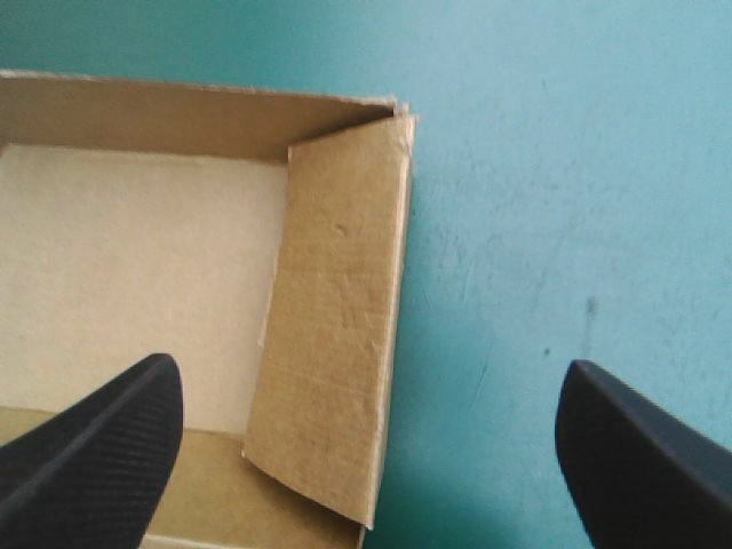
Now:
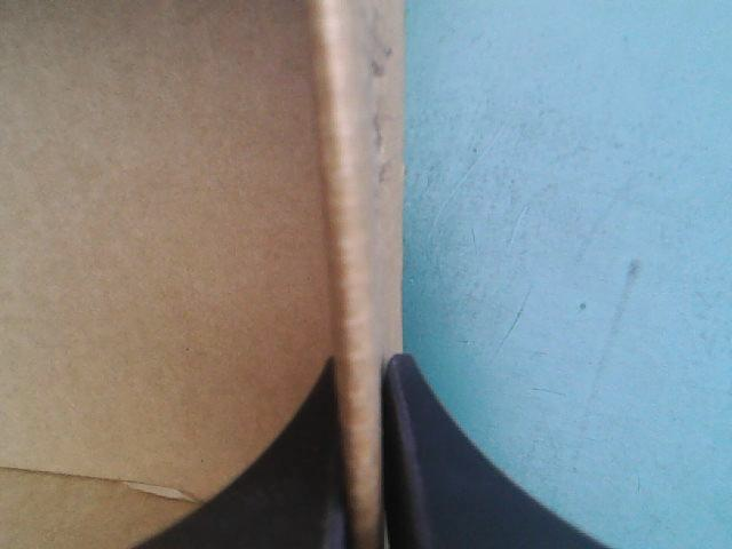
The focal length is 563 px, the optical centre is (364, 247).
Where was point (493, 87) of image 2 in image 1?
[424, 148]
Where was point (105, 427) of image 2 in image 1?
out of view
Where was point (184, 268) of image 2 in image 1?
hidden
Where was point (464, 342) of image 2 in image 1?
[436, 406]
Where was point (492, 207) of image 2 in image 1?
[442, 266]
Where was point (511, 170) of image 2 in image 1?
[455, 227]
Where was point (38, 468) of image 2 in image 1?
out of view
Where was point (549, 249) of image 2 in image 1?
[504, 300]
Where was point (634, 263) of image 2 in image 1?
[590, 300]
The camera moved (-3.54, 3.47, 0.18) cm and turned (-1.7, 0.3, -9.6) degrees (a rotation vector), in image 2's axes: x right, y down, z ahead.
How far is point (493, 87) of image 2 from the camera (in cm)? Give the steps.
Match in image 1: (424, 148)
Lens distortion: small
Without the rotation = (424, 148) rotated by (1.7, -0.3, 9.6) degrees = (438, 142)
Disparity in x = 438 - 493 = -55 px
Pixels from centre = 438 - 364 = 74 px
Depth = (focal length · move right - pixels from centre · move ahead) / disparity = (563 · (-3.54) - 74 · 0.18) / (-55) = (-1993.02 - 13.32) / (-55) = -2006.34 / (-55) = 36.5 cm
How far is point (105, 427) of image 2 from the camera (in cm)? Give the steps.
Match in image 1: out of view, so can't triangulate
Depth ≈ 18.8 cm
